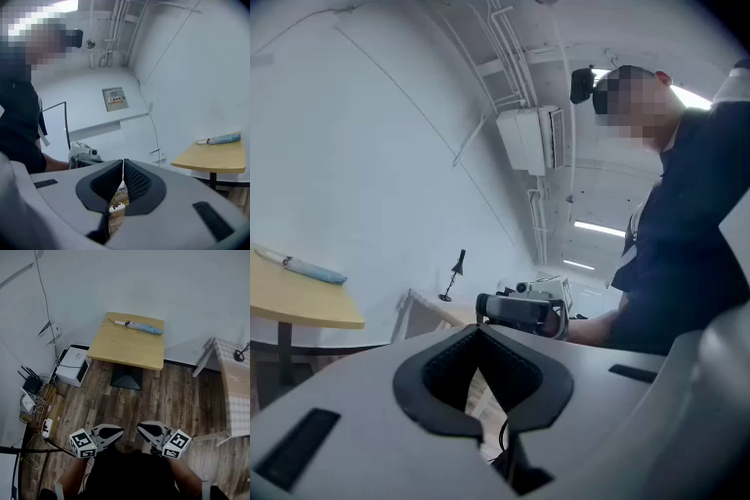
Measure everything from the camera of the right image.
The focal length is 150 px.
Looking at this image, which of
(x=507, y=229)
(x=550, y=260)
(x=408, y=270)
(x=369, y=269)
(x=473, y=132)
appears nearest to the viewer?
(x=369, y=269)

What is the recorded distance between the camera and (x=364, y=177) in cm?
68.8

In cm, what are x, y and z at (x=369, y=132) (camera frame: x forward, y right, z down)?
(60.5, -85.0, -81.7)

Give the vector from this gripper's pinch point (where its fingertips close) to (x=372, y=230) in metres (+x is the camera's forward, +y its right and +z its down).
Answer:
(0.725, -0.912, -0.197)

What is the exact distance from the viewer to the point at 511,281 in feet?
13.687

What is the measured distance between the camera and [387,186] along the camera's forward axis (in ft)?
2.795

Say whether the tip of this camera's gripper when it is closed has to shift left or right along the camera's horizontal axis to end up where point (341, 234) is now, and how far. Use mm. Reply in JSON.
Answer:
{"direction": "left", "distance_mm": 1010}

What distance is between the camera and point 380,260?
0.934 metres

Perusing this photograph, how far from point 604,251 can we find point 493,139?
227.05 inches

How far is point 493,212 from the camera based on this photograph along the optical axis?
7.818 feet

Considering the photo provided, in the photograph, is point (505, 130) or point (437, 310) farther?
point (505, 130)

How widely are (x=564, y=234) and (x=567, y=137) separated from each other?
3.897 meters

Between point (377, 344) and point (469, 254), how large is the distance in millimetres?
1559

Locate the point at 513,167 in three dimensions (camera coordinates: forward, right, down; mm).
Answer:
(2204, 255, -1316)

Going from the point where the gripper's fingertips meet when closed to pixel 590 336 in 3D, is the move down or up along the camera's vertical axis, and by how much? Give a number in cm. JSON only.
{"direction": "down", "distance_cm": 11.4}

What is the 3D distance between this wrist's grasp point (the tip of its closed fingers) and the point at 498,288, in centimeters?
337.3

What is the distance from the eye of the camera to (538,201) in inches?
108.25

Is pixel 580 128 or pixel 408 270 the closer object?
pixel 408 270

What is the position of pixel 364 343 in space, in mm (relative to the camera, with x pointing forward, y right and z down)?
(853, -1174, 859)

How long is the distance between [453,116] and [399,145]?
0.739 metres

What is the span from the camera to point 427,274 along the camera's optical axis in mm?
1432

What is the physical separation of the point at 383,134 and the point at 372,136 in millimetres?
100

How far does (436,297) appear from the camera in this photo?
1.308 metres

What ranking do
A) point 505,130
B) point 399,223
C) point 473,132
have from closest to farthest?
point 399,223 → point 473,132 → point 505,130

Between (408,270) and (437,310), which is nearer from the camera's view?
(437,310)

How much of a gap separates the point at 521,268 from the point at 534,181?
2.691 metres

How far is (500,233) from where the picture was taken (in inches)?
110.20
